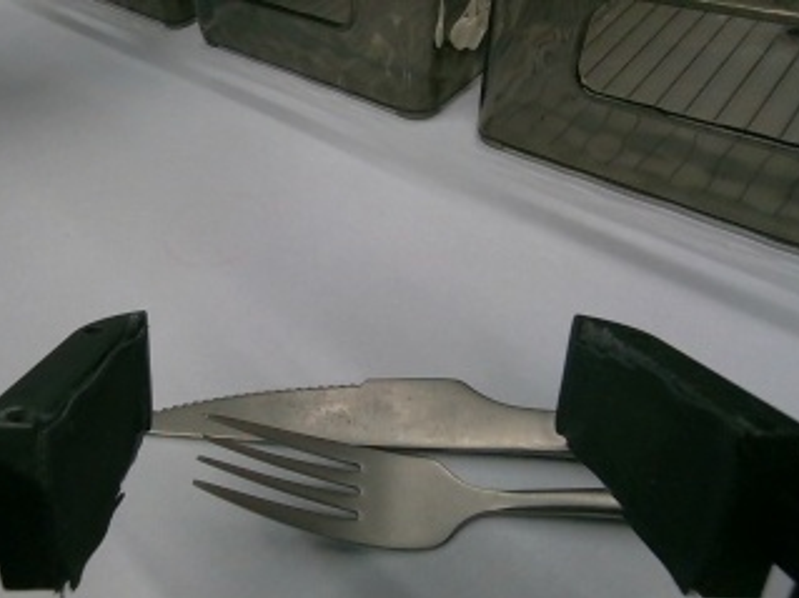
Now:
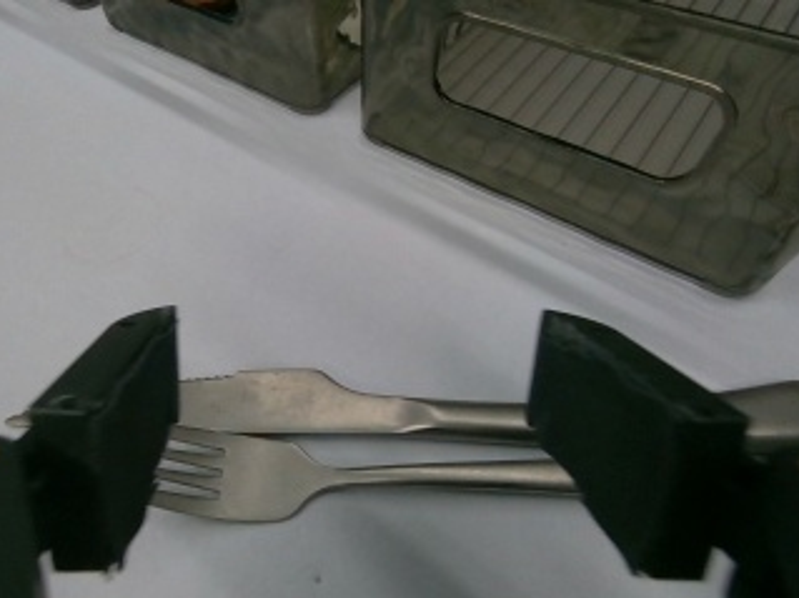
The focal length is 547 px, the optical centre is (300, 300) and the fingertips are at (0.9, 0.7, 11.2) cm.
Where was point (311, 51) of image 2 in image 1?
[423, 53]
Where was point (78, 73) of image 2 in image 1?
[174, 86]
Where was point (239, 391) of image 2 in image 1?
[369, 401]
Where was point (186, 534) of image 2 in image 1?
[321, 559]
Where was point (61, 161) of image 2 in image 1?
[159, 167]
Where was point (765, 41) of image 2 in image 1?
out of view
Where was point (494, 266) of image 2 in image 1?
[645, 271]
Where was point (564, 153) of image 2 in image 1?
[726, 141]
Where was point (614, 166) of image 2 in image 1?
[790, 149]
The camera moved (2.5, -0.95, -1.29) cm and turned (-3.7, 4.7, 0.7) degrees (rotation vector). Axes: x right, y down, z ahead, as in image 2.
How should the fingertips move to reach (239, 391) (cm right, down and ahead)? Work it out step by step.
Same point in image 1: (369, 401)
Lens distortion: small
With the camera's turn undone = (369, 401) rotated by (3.7, -4.7, -0.7) degrees = (324, 364)
Shift in x = 324 − 239 = 85 px
Pixels from centre = 324 − 300 = 24 px
Depth = (focal length × move right − pixels from centre × move ahead) ÷ shift = (547 × 2.5 − 24 × (-1.29)) ÷ 85 = (1367.5 − (-30.96)) ÷ 85 = 1398.46 ÷ 85 = 16.5 cm
Right of the camera = (x − centre x) × depth ÷ focal length = (239 − 300) × 16.5 ÷ 547 = -1.8 cm
Down from the camera = (y − centre y) × depth ÷ focal length = (391 − 300) × 16.5 ÷ 547 = 2.7 cm
Offset = (right, down, depth) − fingertips = (-1.8, 2.7, 16.5) − (0.9, 0.7, 11.2) = (-2.7, 2.0, 5.3) cm
Would closing now pinch that exact spot? no
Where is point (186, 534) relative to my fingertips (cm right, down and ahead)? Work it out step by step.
Same point in image 1: (321, 559)
Lens distortion: small
With the camera's turn undone = (321, 559) rotated by (3.7, -4.7, -0.7) degrees = (279, 517)
Shift in x = 279 − 186 = 93 px
Pixels from centre = 279 − 300 = -21 px
Depth = (focal length × move right − pixels from centre × move ahead) ÷ shift = (547 × 2.5 − (-21) × (-1.29)) ÷ 93 = (1367.5 − 27.09) ÷ 93 = 1340.41 ÷ 93 = 14.4 cm
Right of the camera = (x − centre x) × depth ÷ focal length = (186 − 300) × 14.4 ÷ 547 = -3.0 cm
Down from the camera = (y − centre y) × depth ÷ focal length = (534 − 300) × 14.4 ÷ 547 = 6.2 cm
Offset = (right, down, depth) − fingertips = (-3.0, 6.2, 14.4) − (0.9, 0.7, 11.2) = (-3.9, 5.5, 3.2) cm
Would closing now pinch that exact spot? no
